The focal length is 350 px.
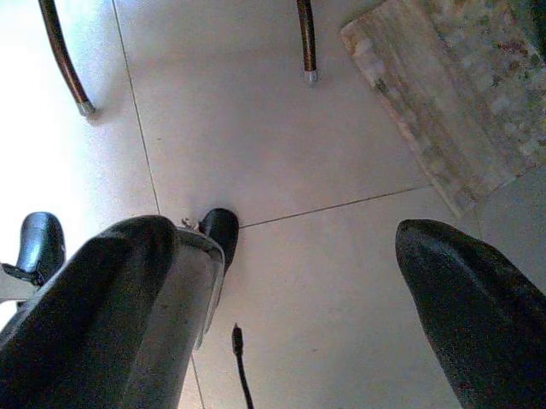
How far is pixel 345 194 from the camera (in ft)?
2.084

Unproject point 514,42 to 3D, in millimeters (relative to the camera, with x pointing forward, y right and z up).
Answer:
(648, 451, 297)

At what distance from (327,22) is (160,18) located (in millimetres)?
292

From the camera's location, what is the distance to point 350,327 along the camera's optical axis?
0.642 m

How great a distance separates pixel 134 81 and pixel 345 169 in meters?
0.404

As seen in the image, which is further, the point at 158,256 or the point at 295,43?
the point at 295,43

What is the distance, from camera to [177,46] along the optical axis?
1.962ft

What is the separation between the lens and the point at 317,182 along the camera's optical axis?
2.069 ft

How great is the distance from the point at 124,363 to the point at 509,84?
0.795 metres

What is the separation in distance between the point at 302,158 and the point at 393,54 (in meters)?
0.260

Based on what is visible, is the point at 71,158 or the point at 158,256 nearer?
the point at 158,256

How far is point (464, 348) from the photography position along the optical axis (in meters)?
0.072

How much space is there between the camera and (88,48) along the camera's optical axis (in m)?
0.591

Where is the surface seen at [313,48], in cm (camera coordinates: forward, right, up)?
(58.2, 6.8, 25.6)

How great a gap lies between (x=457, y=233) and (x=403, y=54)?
656mm

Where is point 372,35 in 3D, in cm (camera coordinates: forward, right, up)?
(63.1, 18.1, 30.3)

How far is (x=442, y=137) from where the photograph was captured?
652 mm

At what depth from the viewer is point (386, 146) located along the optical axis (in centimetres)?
63.8

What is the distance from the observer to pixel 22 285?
20.74 inches

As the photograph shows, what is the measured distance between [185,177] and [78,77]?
0.232m
